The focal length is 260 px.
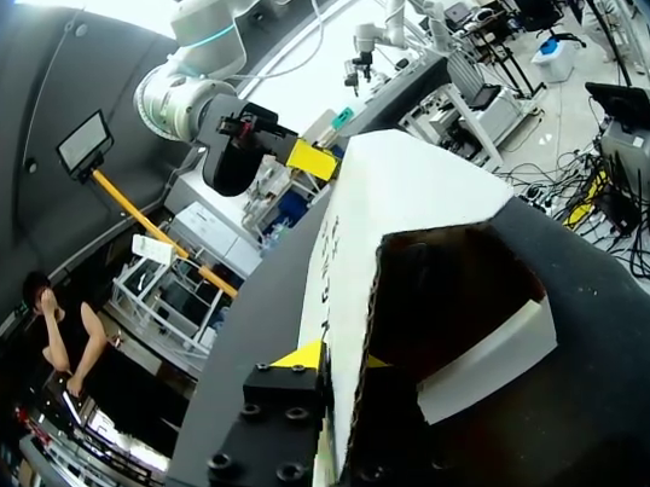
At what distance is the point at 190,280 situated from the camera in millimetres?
3681

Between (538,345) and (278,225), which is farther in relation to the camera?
(278,225)

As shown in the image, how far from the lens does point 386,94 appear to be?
146.0cm

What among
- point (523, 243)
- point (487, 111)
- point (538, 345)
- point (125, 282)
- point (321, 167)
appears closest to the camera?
point (538, 345)

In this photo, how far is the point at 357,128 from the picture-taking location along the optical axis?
4.382 ft

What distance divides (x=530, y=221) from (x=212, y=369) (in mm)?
588

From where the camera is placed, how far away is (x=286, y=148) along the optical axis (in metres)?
0.202

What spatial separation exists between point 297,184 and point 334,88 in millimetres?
1938

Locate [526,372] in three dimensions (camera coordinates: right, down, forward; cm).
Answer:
(8.6, 5.5, 7.3)

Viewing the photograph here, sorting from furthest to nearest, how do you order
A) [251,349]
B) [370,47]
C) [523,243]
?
[370,47] > [251,349] > [523,243]

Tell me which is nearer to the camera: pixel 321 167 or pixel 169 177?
pixel 321 167

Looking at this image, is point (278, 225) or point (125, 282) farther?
point (278, 225)

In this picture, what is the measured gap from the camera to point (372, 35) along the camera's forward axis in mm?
1009

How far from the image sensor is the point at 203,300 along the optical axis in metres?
3.165

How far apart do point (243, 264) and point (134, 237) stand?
3.334 metres

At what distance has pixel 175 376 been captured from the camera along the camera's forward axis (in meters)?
3.240

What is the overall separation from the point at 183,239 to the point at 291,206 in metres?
2.048

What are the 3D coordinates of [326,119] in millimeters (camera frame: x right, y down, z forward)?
(22, -2282, 4287)

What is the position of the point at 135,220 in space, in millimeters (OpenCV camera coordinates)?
(-3514, -450, 3784)

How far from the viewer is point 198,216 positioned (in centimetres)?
423.4

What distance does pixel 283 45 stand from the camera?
3546 mm

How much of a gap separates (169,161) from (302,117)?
2861 millimetres

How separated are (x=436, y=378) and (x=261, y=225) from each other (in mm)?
4969
